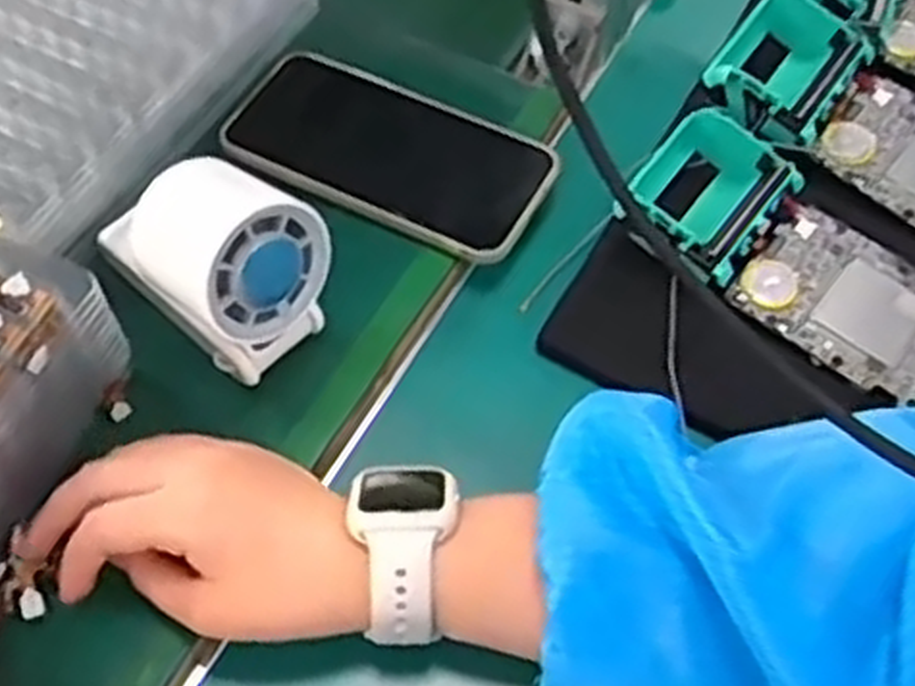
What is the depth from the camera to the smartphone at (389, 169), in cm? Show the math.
Edge pixels: (250, 93), (533, 215)
True size across the line of sight ≈ 15.4 cm
Size in the image = √((533 - 250)² + (215 - 93)²) = 308 px
Focal length ≈ 1110 px
Distance = focal length × true size / size in the image = 1110 × 15.4 / 308 = 55.5 cm
